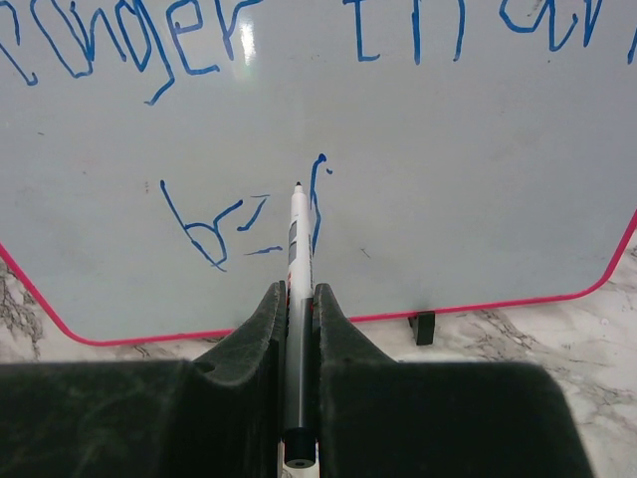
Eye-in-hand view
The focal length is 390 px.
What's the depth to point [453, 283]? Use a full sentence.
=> The camera is separated from point [453, 283] by 0.286 meters.
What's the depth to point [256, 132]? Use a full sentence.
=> The camera is separated from point [256, 132] by 0.209 meters.
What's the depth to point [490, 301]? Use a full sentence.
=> The camera is separated from point [490, 301] by 0.300 meters.
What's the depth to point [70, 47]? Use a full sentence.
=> The camera is separated from point [70, 47] by 0.181 meters.
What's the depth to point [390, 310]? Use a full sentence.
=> The camera is separated from point [390, 310] by 0.300 meters.
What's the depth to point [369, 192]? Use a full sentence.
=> The camera is separated from point [369, 192] by 0.234 meters.
